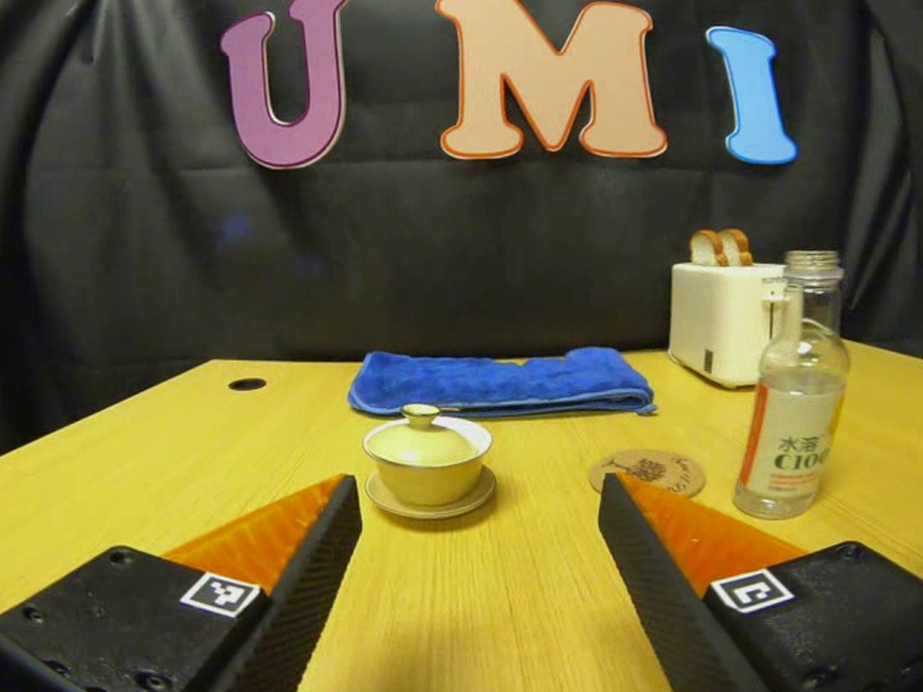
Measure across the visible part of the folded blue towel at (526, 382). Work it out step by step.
Physical span ≈ 30.8 cm
Edge pixels: (350, 386), (646, 380)
Span in the image = sqrt((646 - 350)^2 + (386 - 380)^2) = 296 px
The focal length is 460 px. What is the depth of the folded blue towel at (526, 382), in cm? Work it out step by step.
Distance from the camera = focal length * physical span / span in the image = 460 * 30.8 / 296 = 47.9 cm
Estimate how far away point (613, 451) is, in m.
0.354
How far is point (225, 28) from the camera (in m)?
0.567
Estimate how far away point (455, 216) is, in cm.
63.1
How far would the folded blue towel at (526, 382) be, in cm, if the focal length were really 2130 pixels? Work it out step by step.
Distance from the camera = focal length * physical span / span in the image = 2130 * 30.8 / 296 = 221.6 cm
